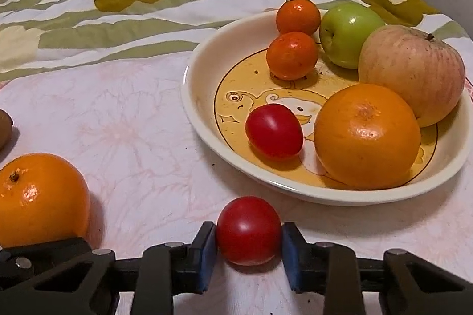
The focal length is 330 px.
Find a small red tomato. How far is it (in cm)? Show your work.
Position in the image: (247, 226)
Edges: (248, 196), (248, 265)
Span in pixels = 265 - 196 = 69 px
Real span ≈ 3.0 cm
Depth = focal length * real span / span in pixels = 330 * 3.0 / 69 = 14.3 cm
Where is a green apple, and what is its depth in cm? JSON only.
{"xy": [348, 23], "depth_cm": 22.5}
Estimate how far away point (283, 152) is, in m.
0.18
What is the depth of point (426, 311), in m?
0.06
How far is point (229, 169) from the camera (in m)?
0.20
